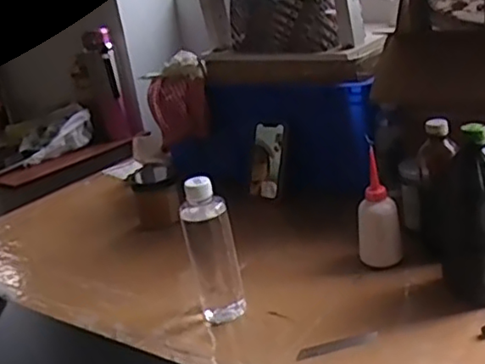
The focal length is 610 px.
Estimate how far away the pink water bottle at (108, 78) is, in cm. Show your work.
Edge pixels: (89, 30), (119, 139)
Physical size ≈ 28.4 cm
Size in the image = sqrt((119 - 89)^2 + (139 - 30)^2) = 113 px
Depth = focal length * physical size / size in the image = 610 * 28.4 / 113 = 153.3 cm
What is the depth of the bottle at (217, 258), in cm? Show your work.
Edge pixels: (193, 177), (228, 322)
Physical size ≈ 19.1 cm
Size in the image = sqrt((228 - 193)^2 + (322 - 177)^2) = 149 px
Depth = focal length * physical size / size in the image = 610 * 19.1 / 149 = 78.2 cm
